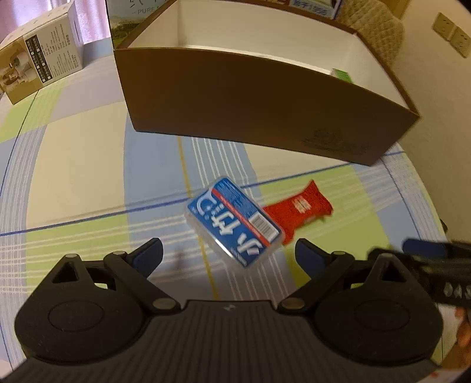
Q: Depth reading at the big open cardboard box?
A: 21.4 cm
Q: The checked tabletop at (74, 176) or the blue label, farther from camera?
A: the checked tabletop
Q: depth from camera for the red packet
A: 20.7 cm
